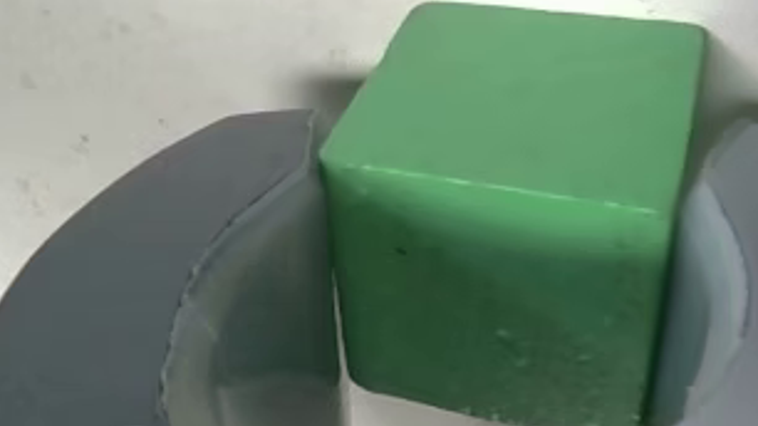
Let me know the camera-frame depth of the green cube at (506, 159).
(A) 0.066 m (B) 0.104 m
B
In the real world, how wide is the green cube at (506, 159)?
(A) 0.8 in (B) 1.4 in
B
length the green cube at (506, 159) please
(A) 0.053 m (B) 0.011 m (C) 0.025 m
A
